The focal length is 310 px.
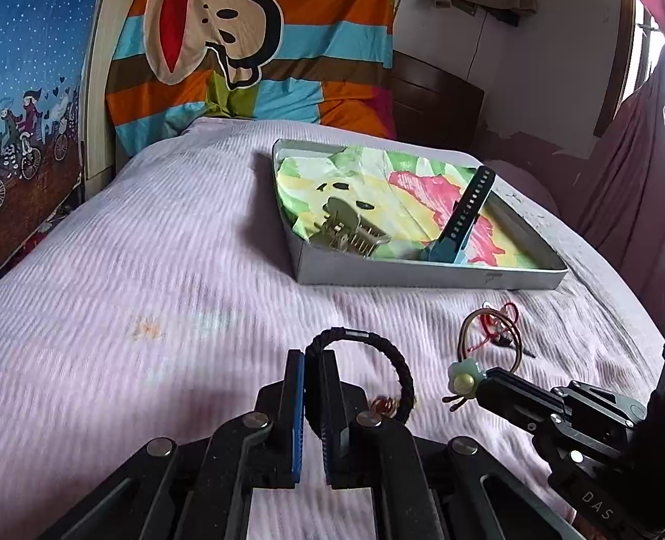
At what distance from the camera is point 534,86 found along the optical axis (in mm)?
1179

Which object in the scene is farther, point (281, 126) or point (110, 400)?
point (281, 126)

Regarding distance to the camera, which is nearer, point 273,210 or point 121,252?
point 121,252

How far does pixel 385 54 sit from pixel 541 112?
853 millimetres

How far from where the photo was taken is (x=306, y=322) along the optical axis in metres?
0.191

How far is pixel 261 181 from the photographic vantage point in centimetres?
30.8

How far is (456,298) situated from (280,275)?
0.152 m

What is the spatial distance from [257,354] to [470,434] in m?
0.149

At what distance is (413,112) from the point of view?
1.551 metres

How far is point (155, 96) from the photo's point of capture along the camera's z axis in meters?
0.956

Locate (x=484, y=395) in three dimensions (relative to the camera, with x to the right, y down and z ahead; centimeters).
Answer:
(8.2, 6.6, 14.2)

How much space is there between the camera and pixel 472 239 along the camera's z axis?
36.1 centimetres

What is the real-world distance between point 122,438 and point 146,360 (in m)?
0.040

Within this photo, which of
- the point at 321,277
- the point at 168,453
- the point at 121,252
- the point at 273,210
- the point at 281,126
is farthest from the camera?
the point at 281,126

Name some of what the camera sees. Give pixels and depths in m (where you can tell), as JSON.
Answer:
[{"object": "pale green flower charm", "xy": [462, 375]}, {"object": "black braided hair tie", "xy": [395, 362]}, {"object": "lilac bedspread", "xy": [112, 282], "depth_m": 0.135}]

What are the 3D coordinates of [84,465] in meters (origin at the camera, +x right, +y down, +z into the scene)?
(-0.087, 0.069, 0.066)

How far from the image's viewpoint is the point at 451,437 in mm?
170

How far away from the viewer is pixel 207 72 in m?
0.991
